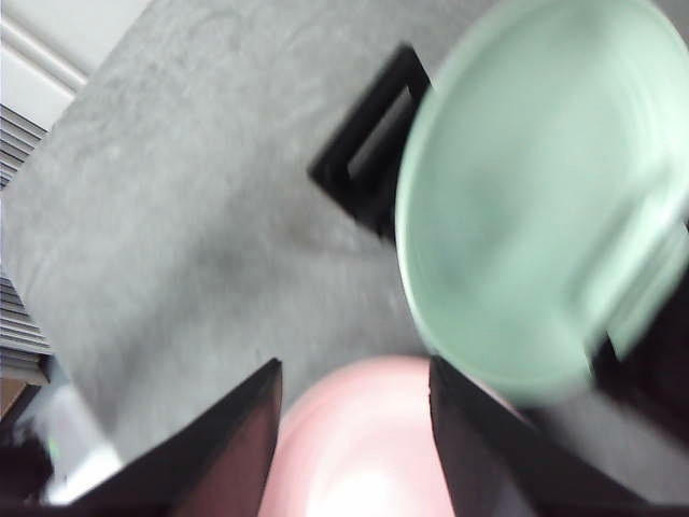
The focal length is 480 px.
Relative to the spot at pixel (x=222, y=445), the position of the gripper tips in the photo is higher.
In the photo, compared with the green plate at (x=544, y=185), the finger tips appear lower.
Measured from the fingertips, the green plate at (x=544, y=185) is 195 mm away.
